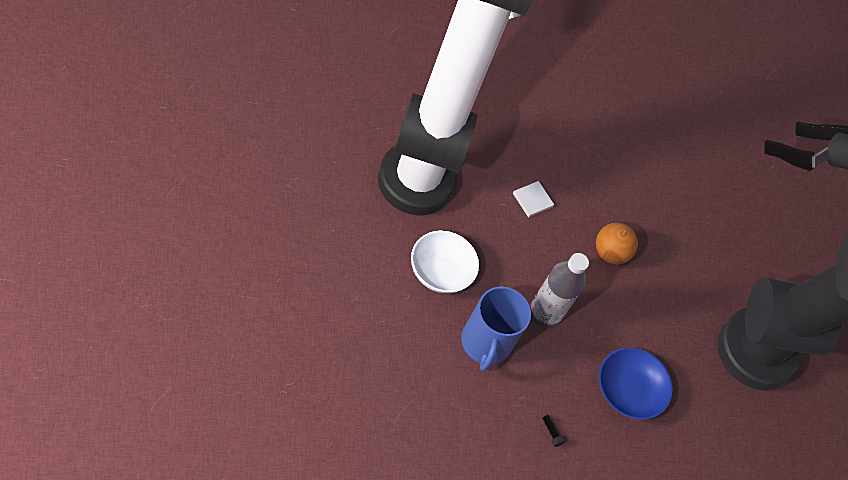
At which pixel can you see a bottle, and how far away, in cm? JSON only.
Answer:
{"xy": [559, 291], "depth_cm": 214.2}

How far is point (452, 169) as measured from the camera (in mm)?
2189

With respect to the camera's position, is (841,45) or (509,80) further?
(841,45)

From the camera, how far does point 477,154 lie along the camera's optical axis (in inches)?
94.06

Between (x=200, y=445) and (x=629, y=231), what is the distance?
0.807 m

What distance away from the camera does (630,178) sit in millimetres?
2436

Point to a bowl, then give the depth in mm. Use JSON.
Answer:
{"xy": [635, 383], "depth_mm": 2231}

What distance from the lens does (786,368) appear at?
2.271 metres

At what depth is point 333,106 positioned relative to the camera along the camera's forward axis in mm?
2373

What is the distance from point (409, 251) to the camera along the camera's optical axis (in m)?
2.264

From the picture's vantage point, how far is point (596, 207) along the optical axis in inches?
94.06

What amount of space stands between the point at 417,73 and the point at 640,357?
2.145 feet

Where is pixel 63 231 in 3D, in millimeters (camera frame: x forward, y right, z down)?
(2146, -573, -14)

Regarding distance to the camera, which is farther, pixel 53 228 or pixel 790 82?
pixel 790 82

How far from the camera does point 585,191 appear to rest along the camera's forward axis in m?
2.401

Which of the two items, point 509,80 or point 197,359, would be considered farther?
point 509,80

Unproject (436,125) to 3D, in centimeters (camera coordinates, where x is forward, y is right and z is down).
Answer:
(212.6, 2.0, -18.0)

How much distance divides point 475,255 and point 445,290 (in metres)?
0.088

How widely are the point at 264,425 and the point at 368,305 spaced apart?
271mm
